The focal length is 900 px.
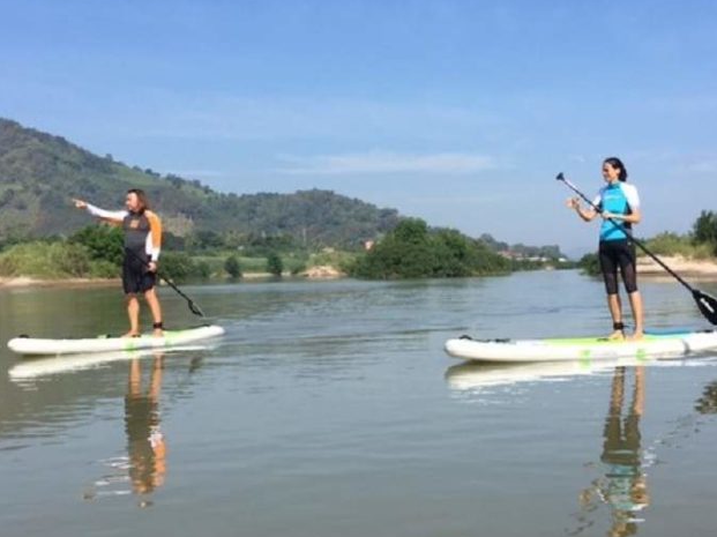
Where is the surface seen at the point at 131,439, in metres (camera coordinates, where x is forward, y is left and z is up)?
(6.66, 1.69, -1.27)

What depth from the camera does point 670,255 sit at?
72.9 metres

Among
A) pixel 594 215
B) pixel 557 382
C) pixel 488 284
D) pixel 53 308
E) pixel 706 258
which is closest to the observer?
pixel 557 382

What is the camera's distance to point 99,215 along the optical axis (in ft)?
45.1

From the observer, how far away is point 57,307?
3176 cm

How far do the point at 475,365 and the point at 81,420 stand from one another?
4.88m

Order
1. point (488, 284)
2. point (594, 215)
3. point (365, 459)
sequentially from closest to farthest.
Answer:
1. point (365, 459)
2. point (594, 215)
3. point (488, 284)

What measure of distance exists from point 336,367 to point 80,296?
37634 mm

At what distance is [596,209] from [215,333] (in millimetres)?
6545

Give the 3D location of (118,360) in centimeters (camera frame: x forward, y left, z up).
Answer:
(1205, 322, -124)

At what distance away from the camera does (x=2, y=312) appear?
2883cm

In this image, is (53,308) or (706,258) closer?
(53,308)

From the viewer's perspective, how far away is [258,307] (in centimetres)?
2604

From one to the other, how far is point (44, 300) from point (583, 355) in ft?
112

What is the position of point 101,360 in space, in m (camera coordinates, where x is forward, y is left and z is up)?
(12.10, 3.47, -1.25)

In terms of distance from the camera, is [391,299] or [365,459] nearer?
[365,459]

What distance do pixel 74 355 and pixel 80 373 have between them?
2.31m

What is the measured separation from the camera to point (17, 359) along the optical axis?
12619 mm

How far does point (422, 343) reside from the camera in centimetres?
1371

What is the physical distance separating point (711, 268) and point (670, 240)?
25.0 feet

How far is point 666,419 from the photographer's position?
692cm

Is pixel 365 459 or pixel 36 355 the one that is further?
pixel 36 355

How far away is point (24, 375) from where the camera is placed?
1068 centimetres
